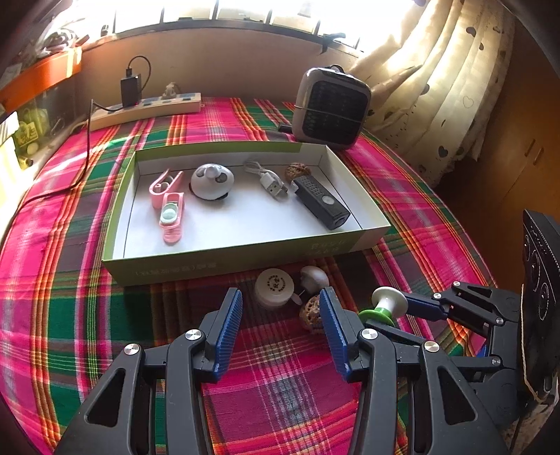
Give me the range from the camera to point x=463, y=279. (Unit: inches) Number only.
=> 8.8
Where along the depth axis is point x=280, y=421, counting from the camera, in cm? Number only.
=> 10.2
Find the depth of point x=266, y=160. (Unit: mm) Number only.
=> 255
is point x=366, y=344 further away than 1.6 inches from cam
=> yes
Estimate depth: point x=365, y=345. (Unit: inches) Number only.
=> 2.7
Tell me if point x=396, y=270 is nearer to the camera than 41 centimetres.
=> yes
